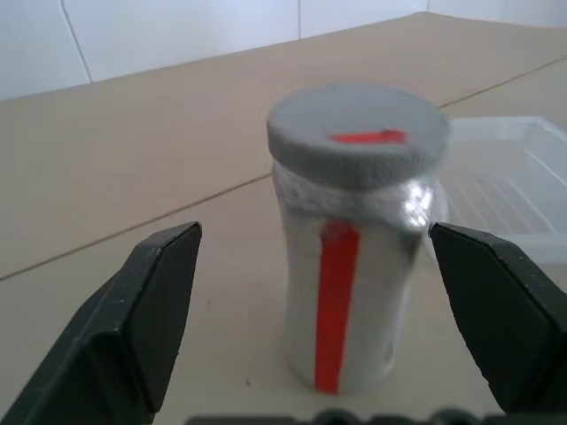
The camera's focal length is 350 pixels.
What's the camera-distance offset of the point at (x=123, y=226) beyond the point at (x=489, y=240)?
The point at (x=123, y=226) is 15.9 centimetres farther back.
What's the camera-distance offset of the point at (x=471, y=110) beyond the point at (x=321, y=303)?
The point at (x=471, y=110) is 25.6 centimetres farther back.
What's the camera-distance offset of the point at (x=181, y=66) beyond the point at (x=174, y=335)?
The point at (x=181, y=66) is 49.1 centimetres farther back.
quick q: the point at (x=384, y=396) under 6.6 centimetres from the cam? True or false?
false
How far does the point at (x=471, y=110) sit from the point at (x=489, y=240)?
Straight line: 34.4 centimetres.
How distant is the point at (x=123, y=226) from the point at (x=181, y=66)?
Looks like 41.9 centimetres.
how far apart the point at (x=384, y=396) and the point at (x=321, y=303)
About 5.9 centimetres.
